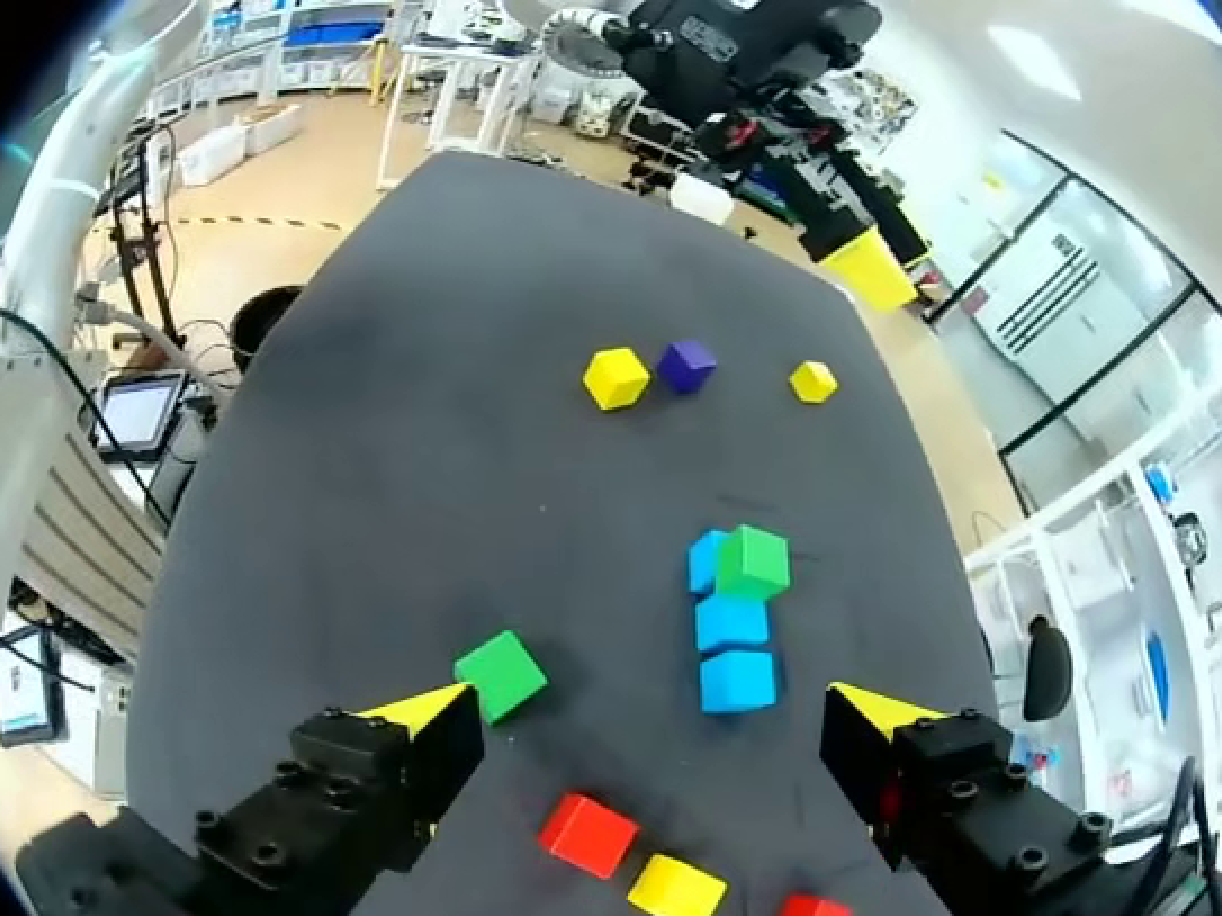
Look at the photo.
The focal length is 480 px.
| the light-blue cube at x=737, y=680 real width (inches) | 1.6 |
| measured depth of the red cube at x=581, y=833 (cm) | 16.8 |
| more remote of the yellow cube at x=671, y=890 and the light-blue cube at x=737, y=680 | light-blue cube |
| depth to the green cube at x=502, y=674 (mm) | 189 |
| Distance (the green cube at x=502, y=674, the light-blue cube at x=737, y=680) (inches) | 4.7 |
